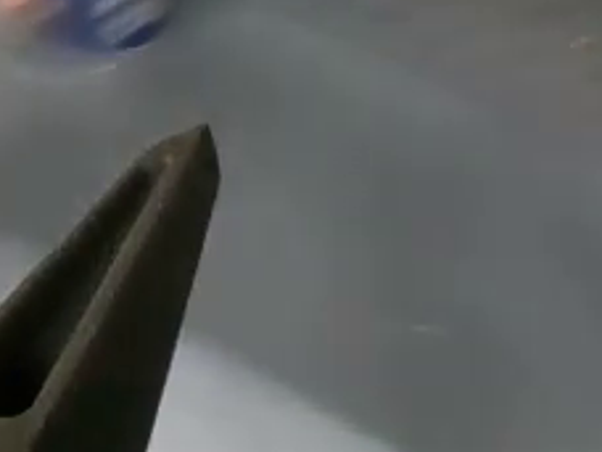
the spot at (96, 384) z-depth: 0.09 m
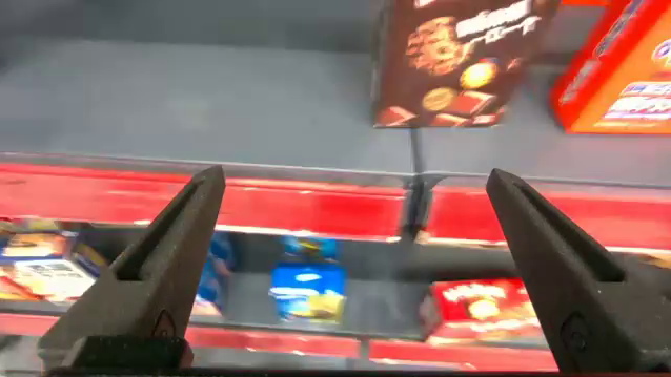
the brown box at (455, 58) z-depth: 0.21 m
